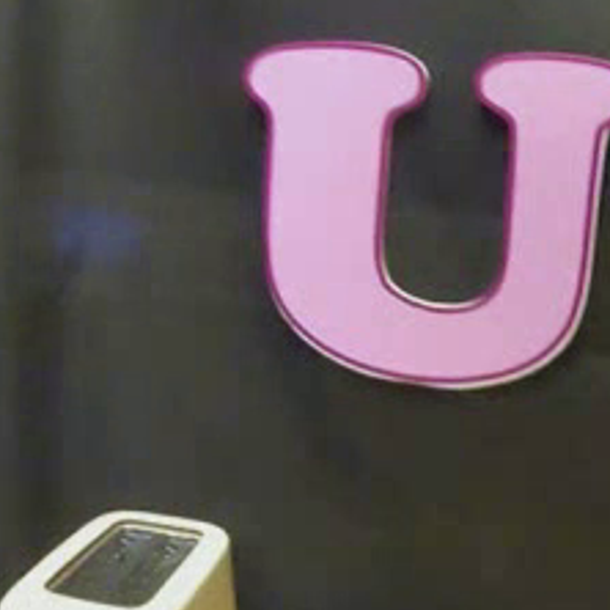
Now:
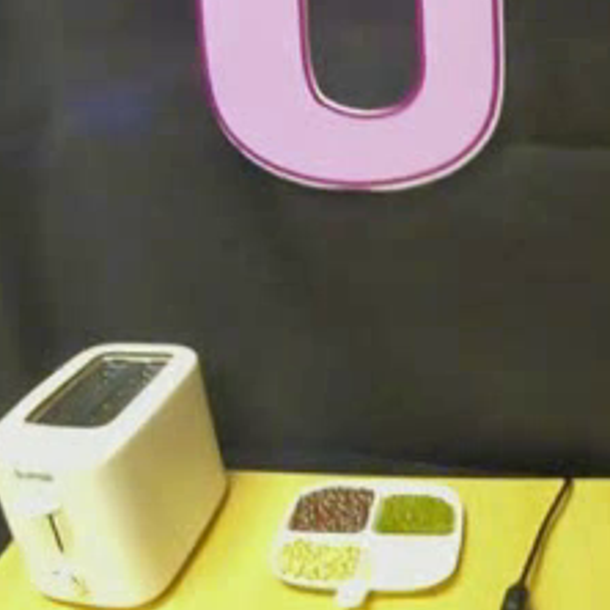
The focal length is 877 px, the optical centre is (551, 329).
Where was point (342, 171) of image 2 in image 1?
[404, 364]
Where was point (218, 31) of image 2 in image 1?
[287, 195]
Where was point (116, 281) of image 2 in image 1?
[138, 441]
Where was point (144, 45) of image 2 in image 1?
[199, 192]
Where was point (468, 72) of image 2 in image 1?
[552, 276]
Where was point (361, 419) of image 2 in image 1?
[390, 609]
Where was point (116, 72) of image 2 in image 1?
[171, 221]
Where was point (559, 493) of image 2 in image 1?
out of view
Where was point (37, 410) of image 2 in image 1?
[56, 576]
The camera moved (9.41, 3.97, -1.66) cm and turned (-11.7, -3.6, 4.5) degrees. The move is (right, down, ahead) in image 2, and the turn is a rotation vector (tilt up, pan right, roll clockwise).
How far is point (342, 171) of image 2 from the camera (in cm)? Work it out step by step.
Match in image 1: (404, 364)
Lens distortion: too large to triangulate
Depth by eye ~ 66.7 cm
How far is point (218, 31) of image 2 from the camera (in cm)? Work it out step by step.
Match in image 1: (287, 195)
Lens distortion: too large to triangulate
Depth by eye ~ 61.9 cm
